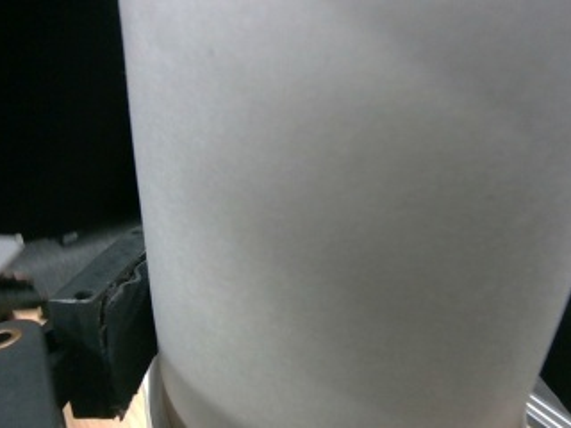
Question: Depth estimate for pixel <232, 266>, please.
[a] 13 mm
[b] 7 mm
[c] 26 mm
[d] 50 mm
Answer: [d] 50 mm

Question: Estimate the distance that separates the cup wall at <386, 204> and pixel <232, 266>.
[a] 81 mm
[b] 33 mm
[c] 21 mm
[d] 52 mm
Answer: [c] 21 mm

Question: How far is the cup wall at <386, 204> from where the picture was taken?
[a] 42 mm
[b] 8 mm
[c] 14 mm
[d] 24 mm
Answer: [a] 42 mm

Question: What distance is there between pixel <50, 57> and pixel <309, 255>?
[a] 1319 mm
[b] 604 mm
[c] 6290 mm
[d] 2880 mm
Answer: [a] 1319 mm

